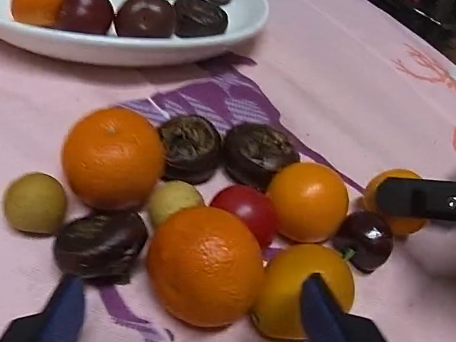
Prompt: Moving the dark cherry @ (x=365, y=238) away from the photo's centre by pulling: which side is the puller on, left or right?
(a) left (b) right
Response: b

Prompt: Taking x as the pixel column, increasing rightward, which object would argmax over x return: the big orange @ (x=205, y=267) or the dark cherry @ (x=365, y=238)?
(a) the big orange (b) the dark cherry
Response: b

